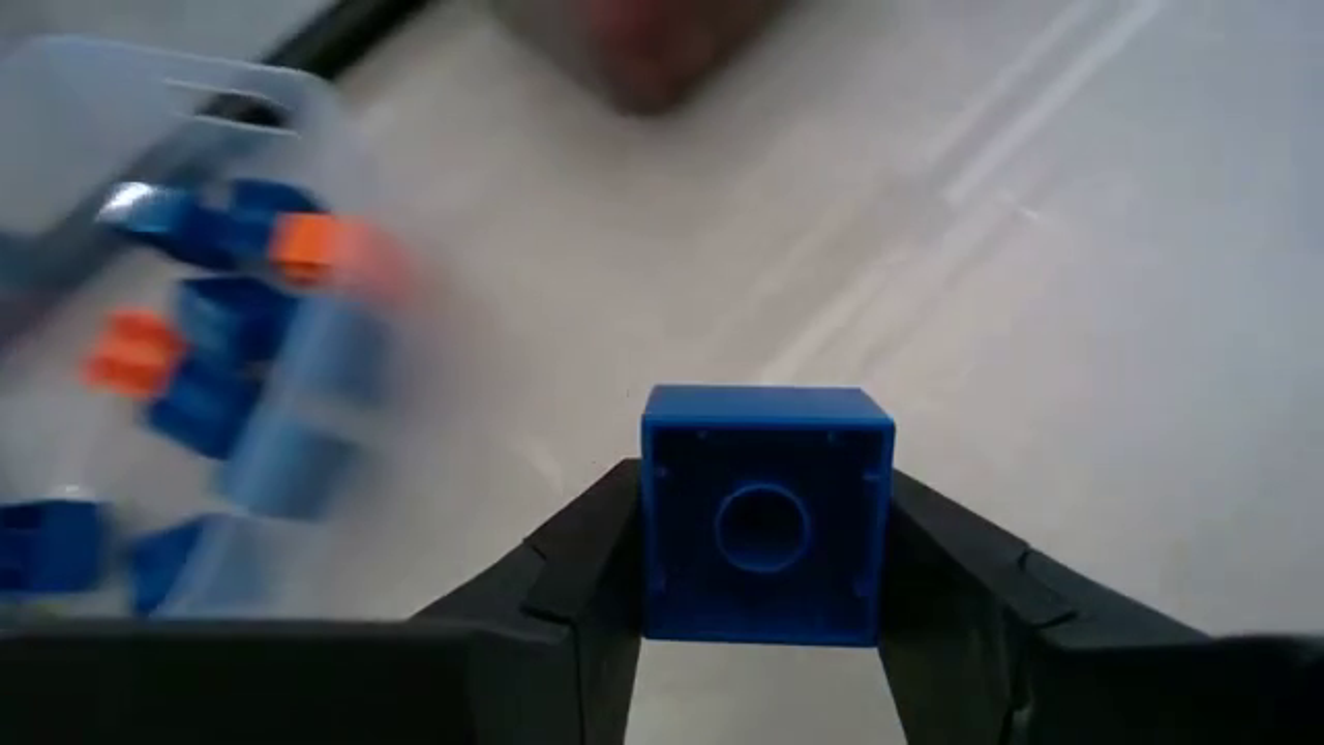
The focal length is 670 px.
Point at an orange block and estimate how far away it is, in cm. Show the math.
Pixel: (131, 363)
Endpoints: (116, 392), (155, 317)
Span in pixels = √((155 - 116)² + (392 - 317)²) = 85 px
Actual span ≈ 3.0 cm
Distance from the camera = focal length · actual span / span in pixels = 670 · 3.0 / 85 = 23.6 cm
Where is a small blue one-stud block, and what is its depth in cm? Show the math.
Pixel: (766, 456)
Endpoints: (643, 511), (883, 519)
Span in pixels = √((883 - 643)² + (519 - 511)²) = 240 px
Actual span ≈ 3.0 cm
Distance from the camera = focal length · actual span / span in pixels = 670 · 3.0 / 240 = 8.4 cm
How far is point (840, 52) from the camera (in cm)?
26.7
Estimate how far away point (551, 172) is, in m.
0.271
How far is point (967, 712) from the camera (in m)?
0.065
